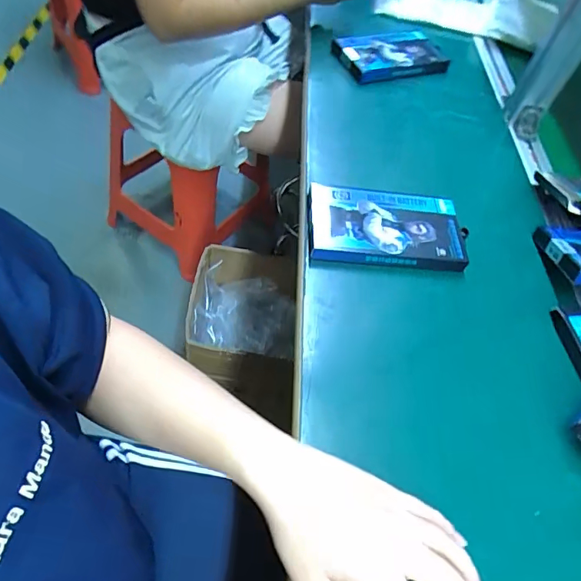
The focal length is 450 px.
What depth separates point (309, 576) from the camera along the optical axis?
28.0 cm

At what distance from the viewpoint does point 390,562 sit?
0.28 m

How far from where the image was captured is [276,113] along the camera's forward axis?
38.67 inches

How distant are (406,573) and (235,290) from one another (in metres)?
0.74

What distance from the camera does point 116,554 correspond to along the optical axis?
27.3 cm

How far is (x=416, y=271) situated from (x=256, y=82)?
57.4 cm

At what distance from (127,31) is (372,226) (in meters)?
0.63

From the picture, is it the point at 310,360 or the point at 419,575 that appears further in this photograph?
the point at 310,360

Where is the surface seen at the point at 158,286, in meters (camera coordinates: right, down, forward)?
(-0.394, -0.013, 1.345)

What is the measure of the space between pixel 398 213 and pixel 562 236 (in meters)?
0.19

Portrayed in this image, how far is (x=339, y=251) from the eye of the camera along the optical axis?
1.497 ft

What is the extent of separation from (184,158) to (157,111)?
4.33 inches

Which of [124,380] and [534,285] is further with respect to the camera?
[534,285]

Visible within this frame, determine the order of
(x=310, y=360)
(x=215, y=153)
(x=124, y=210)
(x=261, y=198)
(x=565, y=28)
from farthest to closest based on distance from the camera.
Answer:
1. (x=261, y=198)
2. (x=124, y=210)
3. (x=215, y=153)
4. (x=565, y=28)
5. (x=310, y=360)

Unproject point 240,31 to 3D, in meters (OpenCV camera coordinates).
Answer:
(-0.083, -0.431, 0.749)

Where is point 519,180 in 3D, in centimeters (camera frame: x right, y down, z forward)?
(31.1, -15.0, 61.1)

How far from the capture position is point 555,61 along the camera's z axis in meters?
0.57

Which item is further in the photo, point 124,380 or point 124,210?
point 124,210

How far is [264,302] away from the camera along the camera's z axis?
95.7cm

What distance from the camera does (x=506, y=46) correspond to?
76.5 cm

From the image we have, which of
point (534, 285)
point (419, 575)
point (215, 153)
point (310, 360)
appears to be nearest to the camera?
point (419, 575)

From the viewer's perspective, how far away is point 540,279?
1.603 ft

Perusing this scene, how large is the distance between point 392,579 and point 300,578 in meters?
0.06
